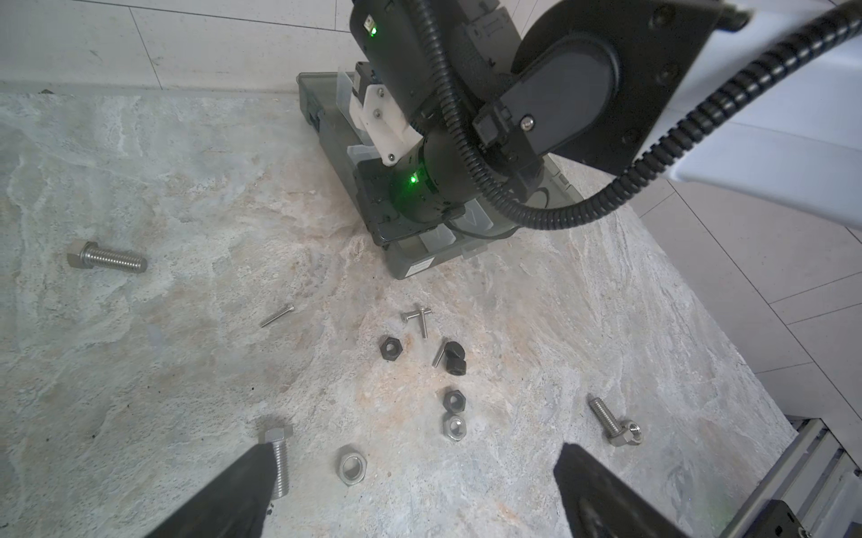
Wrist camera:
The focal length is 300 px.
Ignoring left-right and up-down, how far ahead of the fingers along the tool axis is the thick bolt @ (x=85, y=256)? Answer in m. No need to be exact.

About 0.18 metres.

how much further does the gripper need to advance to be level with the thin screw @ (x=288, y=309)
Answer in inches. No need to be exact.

About 8 inches.

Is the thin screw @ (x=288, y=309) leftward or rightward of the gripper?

Left.

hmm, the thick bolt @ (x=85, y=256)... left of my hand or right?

Left.

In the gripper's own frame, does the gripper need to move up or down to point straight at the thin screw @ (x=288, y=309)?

Down.

